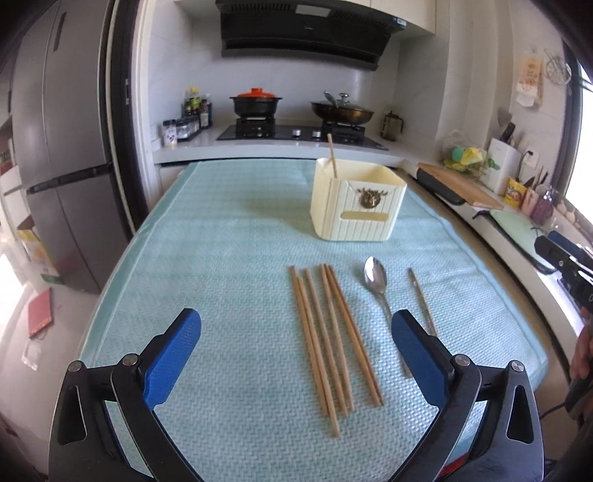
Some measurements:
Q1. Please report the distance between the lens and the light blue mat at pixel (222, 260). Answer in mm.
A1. Around 362 mm.

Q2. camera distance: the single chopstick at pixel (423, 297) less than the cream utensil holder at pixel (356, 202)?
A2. Yes.

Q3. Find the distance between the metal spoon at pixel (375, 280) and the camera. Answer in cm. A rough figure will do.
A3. Around 33 cm.

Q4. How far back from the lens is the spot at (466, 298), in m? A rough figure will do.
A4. Around 0.32 m.

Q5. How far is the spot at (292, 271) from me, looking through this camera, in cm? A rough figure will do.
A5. Around 35 cm.

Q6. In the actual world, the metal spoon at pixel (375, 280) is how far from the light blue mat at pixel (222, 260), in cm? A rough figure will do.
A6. Around 25 cm.

